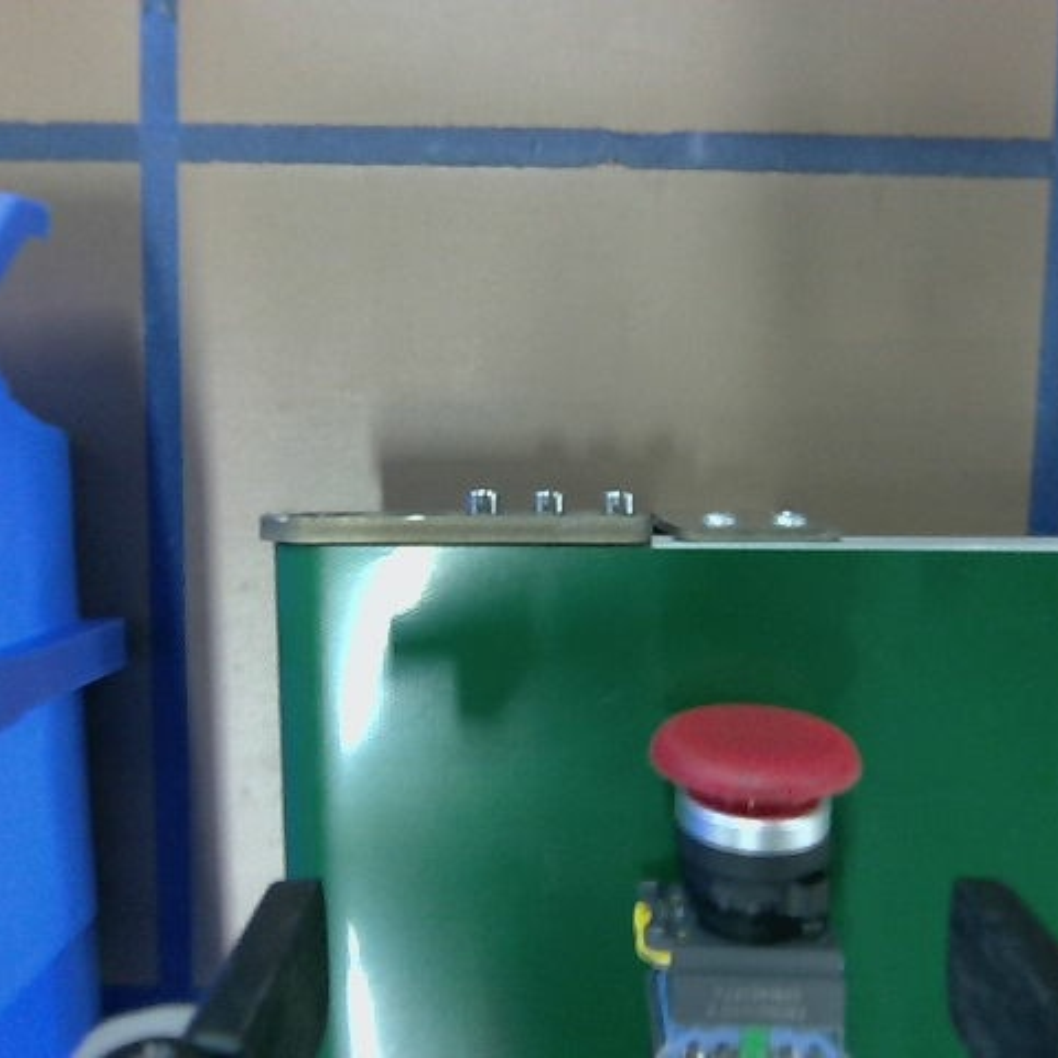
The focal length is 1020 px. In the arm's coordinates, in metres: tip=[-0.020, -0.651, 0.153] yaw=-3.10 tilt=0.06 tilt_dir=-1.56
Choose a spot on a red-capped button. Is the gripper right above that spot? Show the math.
Red-capped button: at (761, 761)
Going straight down, the gripper lands at: (628, 791)
Gap right in the picture ≈ 0.027 m
Gap up in the picture ≈ 0.008 m
Picture right, in the arm's axes = (cos(yaw), sin(yaw)) = (cos(-3.10), sin(-3.10)) = (-0.999, -0.042)
Picture up, in the arm's axes = (-sin(yaw), cos(yaw)) = (0.042, -0.999)
Move = gap right · picture right + gap up · picture up = 0.027 · (-0.999, -0.042) + 0.008 · (0.042, -0.999) = (-0.027, -0.009) m
Goal = tip + move = (-0.020, -0.651) + (-0.027, -0.009) = (-0.047, -0.660) m
Distance to move = √((-0.027)² + (-0.009)²) = 0.028 m
Lined up (within 0.02 m)? 0.028 ≥ 0.02, so no
